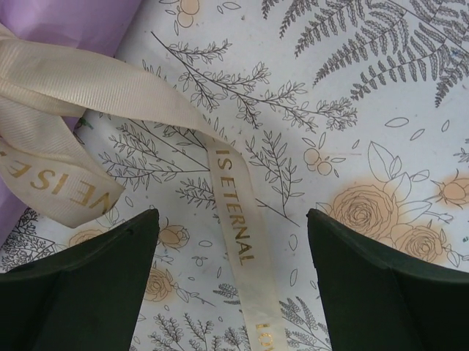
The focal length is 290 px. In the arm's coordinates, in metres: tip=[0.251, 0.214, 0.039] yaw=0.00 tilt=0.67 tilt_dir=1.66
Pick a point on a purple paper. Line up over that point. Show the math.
Purple paper: at (86, 25)
Spot straight below the gripper: (235, 204)
Error right in the image ≈ -0.057 m
Error up in the image ≈ 0.087 m
Image right, in the arm's axes = (cos(yaw), sin(yaw)) = (cos(0.00), sin(0.00)) = (1.000, 0.000)
Image up, in the arm's axes = (-sin(yaw), cos(yaw)) = (0.000, 1.000)
Move = error right × image right + error up × image up = -0.057 × (1.000, 0.000) + 0.087 × (0.000, 1.000) = (-0.057, 0.087) m
Goal = tip + move = (0.251, 0.214) + (-0.057, 0.087) = (0.194, 0.301) m
Length of the move = √((-0.057)² + 0.087²) = 0.104 m
Lined up before the move (within 0.02 m)? 0.104 ≥ 0.02, so no
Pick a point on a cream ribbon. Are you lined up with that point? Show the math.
Cream ribbon: at (49, 82)
Spot straight below the gripper: (235, 204)
Error right in the image ≈ -0.072 m
Error up in the image ≈ 0.065 m
Image right, in the arm's axes = (cos(yaw), sin(yaw)) = (cos(0.00), sin(0.00)) = (1.000, 0.000)
Image up, in the arm's axes = (-sin(yaw), cos(yaw)) = (0.000, 1.000)
Move = error right × image right + error up × image up = -0.072 × (1.000, 0.000) + 0.065 × (0.000, 1.000) = (-0.072, 0.065) m
Goal = tip + move = (0.251, 0.214) + (-0.072, 0.065) = (0.179, 0.279) m
Length of the move = √((-0.072)² + 0.065²) = 0.097 m
Lined up (within 0.02 m)? 0.097 ≥ 0.02, so no
